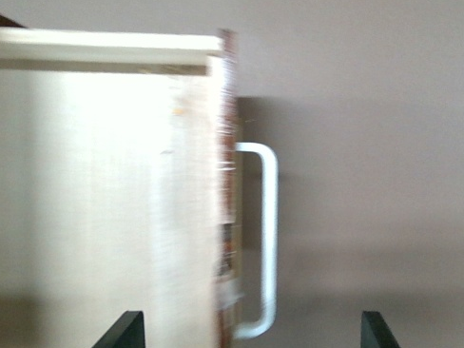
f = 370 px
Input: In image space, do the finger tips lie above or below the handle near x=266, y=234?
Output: below
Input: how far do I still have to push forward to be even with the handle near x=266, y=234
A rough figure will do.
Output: 28 cm
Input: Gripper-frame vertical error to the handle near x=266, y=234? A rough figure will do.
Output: 3 cm down
